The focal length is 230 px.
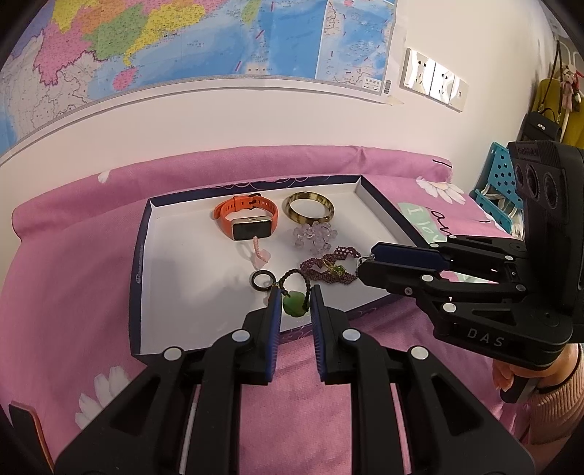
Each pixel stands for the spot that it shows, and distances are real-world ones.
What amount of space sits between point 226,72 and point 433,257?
0.316 meters

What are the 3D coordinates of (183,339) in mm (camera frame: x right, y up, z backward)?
(-88, -82, -149)

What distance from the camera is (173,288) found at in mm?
179

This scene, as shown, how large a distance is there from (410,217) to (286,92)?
0.265 metres

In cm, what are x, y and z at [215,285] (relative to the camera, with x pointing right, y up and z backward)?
(-7.1, -4.5, -19.0)

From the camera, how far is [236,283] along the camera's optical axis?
7.69 inches

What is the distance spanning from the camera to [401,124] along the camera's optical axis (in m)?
0.385

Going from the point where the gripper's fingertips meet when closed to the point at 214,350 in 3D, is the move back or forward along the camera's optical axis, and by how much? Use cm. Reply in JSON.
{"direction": "back", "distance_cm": 6.2}

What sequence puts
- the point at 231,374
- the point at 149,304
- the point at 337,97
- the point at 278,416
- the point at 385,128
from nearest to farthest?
the point at 231,374 < the point at 278,416 < the point at 149,304 < the point at 337,97 < the point at 385,128

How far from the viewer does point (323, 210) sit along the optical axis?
11.43 inches

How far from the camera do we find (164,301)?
168mm

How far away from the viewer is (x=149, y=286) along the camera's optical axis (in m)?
0.172

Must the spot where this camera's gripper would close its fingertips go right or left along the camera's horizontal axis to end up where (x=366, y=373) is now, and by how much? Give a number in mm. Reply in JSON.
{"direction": "right", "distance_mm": 23}

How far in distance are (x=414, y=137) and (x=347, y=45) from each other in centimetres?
26.6

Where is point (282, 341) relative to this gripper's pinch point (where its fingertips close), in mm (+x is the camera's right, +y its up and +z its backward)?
(-9, -44, -25)

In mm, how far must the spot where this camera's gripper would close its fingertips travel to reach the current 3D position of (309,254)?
105

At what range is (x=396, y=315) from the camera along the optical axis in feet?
0.628

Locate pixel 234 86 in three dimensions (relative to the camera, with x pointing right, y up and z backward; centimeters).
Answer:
(-8.3, 20.5, -25.2)

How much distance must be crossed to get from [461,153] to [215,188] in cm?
68.3

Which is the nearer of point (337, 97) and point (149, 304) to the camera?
point (149, 304)

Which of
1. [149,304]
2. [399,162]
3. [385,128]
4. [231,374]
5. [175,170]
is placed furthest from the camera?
[399,162]

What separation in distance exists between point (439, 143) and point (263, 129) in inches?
17.66

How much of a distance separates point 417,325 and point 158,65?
427mm

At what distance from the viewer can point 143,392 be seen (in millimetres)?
45

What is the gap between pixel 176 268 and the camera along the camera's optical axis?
0.641ft

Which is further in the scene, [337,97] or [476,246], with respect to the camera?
[337,97]

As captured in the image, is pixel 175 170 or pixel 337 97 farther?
pixel 337 97
